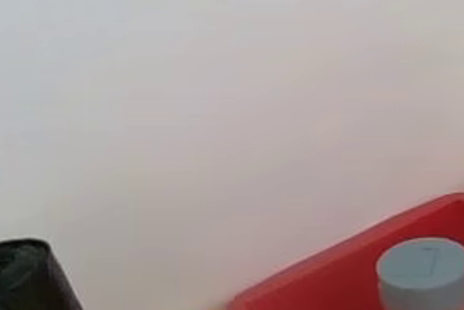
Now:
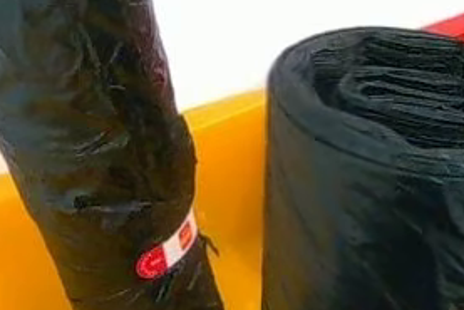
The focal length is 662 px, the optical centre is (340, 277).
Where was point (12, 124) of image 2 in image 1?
out of view
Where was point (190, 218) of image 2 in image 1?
out of view
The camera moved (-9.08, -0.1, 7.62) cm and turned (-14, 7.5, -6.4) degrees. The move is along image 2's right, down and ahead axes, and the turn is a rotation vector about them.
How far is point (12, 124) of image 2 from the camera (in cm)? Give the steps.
Match in image 1: out of view, so can't triangulate
Depth ≈ 15.1 cm
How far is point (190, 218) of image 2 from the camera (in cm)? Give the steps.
Match in image 1: out of view, so can't triangulate
Depth ≈ 19.7 cm
